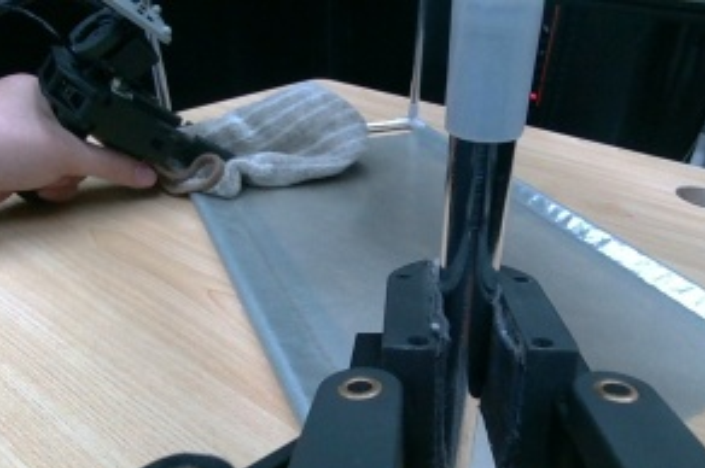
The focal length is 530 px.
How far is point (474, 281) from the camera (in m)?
0.090
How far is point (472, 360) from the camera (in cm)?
9.5
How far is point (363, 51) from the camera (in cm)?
165.7
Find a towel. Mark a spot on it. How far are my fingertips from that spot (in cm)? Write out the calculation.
Where the fingertips would meet: pixel (455, 320), depth ≈ 11.2 cm
Towel: pixel (293, 136), depth ≈ 45.7 cm
Forward = object depth − fingertip depth = 45.7 − 11.2 = 34.5 cm
Right of the fingertips ≈ -11.4 cm
Down from the fingertips ≈ -14.0 cm
Distance = √(forward² + right² + down²) = √(34.5² + (-11.4)² + (-14.0)²) = 38.9 cm
